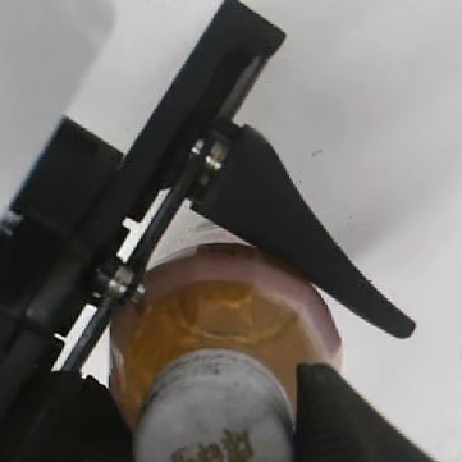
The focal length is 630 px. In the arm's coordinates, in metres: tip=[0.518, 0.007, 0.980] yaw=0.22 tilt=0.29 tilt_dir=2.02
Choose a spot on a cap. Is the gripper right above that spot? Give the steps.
Cap: pixel (211, 442)
Where the gripper would land: (190, 415)
Error right in the picture ~ 0.004 m
Error up in the picture ~ -0.001 m
Picture right, in the arm's axes = (cos(yaw), sin(yaw)) = (cos(0.22), sin(0.22)) = (0.976, 0.218)
Picture up, in the arm's axes = (-sin(yaw), cos(yaw)) = (-0.218, 0.976)
Move = error right * picture right + error up * picture up = 0.004 * (0.976, 0.218) + (-0.001) * (-0.218, 0.976) = (0.004, 0.000) m
New position = tip + move = (0.518, 0.007) + (0.004, 0.000) = (0.522, 0.007) m
Length of the move = sqrt(0.004**2 + 0.000**2) = 0.004 m
Lined up (within 0.02 m)? 0.004 < 0.02, so yes
